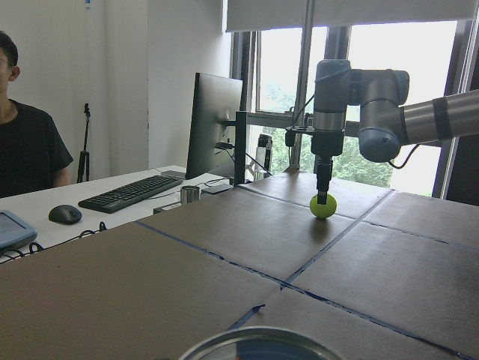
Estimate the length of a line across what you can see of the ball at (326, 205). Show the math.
Actual size ~ 6.7 cm
Opposite edges: (310, 208), (337, 204)
Size in the image = sqrt((337 - 310)**2 + (208 - 204)**2) = 27 px
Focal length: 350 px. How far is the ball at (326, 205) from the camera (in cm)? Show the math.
Depth = focal length * actual size / size in the image = 350 * 6.7 / 27 = 86.9 cm
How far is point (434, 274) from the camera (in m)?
0.64
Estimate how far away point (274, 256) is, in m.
0.68
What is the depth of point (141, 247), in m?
0.69
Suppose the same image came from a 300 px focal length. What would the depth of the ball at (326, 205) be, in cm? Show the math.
Depth = focal length * actual size / size in the image = 300 * 6.7 / 27 = 74.4 cm
